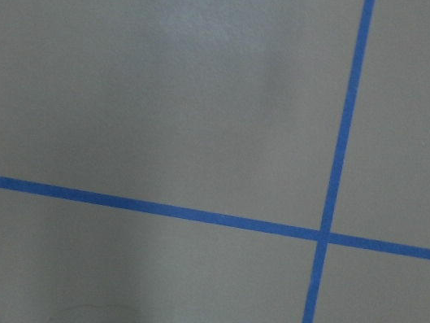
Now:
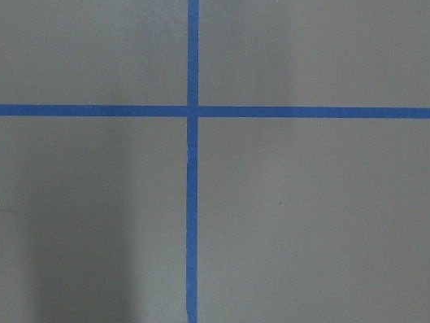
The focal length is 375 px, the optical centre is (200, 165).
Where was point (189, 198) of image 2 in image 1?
out of view
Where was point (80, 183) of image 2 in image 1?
[202, 291]
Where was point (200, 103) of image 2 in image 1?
[332, 230]
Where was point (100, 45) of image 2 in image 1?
[245, 157]
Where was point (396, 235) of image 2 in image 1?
out of view
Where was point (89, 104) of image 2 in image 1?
[225, 213]
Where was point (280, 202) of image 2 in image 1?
out of view
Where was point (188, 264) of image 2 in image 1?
out of view
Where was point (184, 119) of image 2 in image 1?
[315, 242]
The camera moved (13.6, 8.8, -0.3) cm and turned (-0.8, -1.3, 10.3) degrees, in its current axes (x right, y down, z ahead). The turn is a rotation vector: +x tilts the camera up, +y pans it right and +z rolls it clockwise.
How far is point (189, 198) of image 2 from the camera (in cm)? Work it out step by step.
Same point in image 1: out of view, so can't triangulate
Depth by eye ≈ 34.2 cm
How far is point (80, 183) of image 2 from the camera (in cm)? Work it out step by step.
Same point in image 1: (202, 291)
Lens distortion: small
Corrected for the turn = (202, 291) rotated by (0.8, 1.3, -10.3) degrees = (232, 282)
Parallax in x = 232 - 80 = 152 px
Pixels from centre = 232 - 200 = 32 px
Depth = (focal length · move right - pixels from centre · move ahead) / parallax = (375 · 13.6 - 32 · (-0.3)) / 152 = (5100 - (-9.6)) / 152 = 5109.6 / 152 = 33.6 cm
